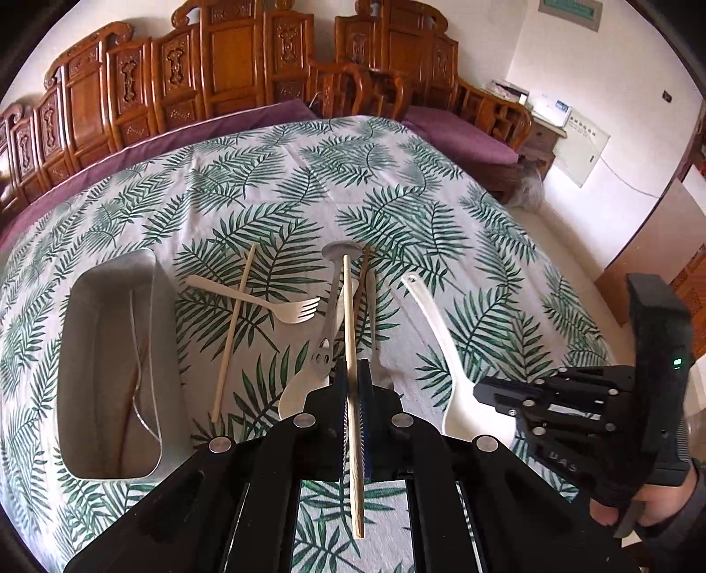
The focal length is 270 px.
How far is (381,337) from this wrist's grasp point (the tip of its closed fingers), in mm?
119

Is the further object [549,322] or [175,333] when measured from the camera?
[549,322]

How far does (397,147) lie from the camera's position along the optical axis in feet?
1.597

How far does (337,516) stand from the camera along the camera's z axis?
0.155m

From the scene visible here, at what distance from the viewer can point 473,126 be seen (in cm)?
102.7

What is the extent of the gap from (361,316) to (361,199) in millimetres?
187

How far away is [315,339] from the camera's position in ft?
0.780

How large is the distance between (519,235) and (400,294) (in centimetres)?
26.4

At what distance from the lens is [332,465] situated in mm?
66

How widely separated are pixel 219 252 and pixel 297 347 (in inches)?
5.84

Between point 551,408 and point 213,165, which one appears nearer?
point 551,408

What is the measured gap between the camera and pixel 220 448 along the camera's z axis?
0.064 meters

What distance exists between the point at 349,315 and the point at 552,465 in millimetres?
146

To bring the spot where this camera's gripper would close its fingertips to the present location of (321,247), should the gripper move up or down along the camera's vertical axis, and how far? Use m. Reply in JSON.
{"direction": "up", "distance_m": 0.095}

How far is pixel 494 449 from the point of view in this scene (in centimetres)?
6.1

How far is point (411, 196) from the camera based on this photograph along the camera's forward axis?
0.382 m

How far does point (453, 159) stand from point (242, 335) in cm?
89.5

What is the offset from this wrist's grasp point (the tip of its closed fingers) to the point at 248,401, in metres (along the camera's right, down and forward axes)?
(-0.084, 0.048, 0.068)

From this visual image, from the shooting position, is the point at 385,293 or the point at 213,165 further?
the point at 213,165

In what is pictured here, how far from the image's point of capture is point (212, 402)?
192mm

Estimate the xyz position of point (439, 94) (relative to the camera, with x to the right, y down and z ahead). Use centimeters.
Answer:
(47.0, -111.2, 110.1)

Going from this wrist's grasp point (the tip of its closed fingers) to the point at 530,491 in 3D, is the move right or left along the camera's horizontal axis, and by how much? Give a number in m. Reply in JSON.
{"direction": "right", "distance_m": 0.046}

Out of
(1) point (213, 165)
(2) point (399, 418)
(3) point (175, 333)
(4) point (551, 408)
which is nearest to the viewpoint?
(2) point (399, 418)

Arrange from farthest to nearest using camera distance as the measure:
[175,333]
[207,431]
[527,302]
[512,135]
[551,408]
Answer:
[512,135] → [527,302] → [175,333] → [207,431] → [551,408]

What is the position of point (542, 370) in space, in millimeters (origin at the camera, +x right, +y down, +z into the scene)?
(212, 78, 242)

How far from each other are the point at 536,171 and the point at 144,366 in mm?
1878

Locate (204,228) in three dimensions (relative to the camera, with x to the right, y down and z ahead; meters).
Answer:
(-0.189, -0.092, 0.301)
